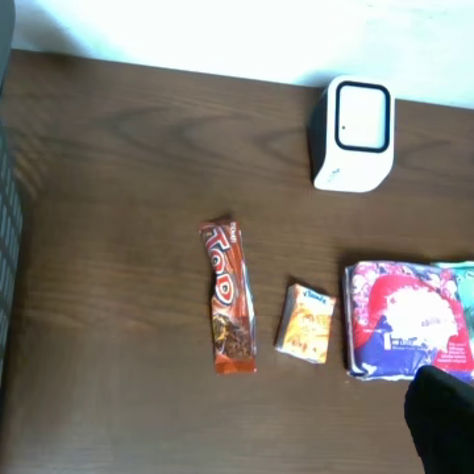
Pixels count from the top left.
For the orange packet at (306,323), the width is 5.2 cm.
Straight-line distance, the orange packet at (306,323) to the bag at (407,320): 10.5 cm.
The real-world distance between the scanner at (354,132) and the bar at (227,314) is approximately 26.5 cm.
